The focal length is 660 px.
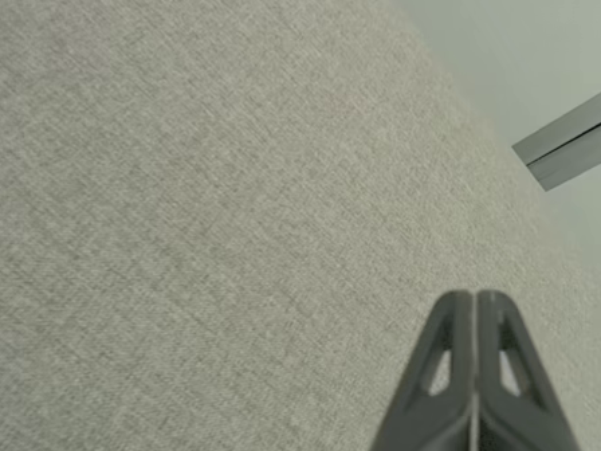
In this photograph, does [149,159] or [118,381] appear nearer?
[118,381]

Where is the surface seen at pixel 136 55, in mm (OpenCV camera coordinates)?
(-50, -54, 229)

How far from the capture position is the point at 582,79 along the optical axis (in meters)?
0.669

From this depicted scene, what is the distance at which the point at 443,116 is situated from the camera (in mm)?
363

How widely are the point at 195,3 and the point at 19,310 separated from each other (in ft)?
0.456

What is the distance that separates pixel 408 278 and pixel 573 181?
55.3cm

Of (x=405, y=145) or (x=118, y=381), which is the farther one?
(x=405, y=145)

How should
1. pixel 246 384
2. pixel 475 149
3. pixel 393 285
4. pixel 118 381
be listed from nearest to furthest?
pixel 118 381 < pixel 246 384 < pixel 393 285 < pixel 475 149

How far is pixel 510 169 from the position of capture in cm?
39.6

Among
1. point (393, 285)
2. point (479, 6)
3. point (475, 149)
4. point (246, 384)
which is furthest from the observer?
point (479, 6)

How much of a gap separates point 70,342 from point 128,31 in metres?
0.107

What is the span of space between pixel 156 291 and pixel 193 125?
0.209ft

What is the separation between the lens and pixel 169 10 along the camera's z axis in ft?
0.818

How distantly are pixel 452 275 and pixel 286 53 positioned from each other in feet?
0.389

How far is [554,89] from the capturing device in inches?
27.10

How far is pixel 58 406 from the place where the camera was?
0.165m

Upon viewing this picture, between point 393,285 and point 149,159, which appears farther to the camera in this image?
point 393,285

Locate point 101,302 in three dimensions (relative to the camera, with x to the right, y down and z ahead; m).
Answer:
(-0.050, 0.020, 0.182)

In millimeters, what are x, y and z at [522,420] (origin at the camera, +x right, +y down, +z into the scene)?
(26, 23, 73)

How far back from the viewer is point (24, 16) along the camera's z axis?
0.208 metres

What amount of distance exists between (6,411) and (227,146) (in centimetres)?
11.0

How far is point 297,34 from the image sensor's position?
0.977 ft

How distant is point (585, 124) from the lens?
69.5 centimetres
